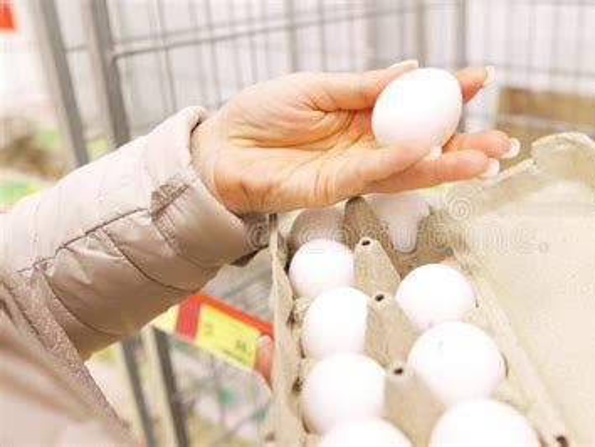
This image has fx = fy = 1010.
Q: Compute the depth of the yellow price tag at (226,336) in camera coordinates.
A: Its depth is about 794 millimetres.
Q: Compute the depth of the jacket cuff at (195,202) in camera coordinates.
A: Its depth is about 605 millimetres.
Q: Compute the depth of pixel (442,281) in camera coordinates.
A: Its depth is about 504 millimetres.
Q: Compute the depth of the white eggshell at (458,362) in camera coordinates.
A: Its depth is about 454 millimetres.
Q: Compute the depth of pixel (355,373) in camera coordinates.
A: Its depth is about 456 millimetres.
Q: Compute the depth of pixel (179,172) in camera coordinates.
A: Its depth is about 607 millimetres.
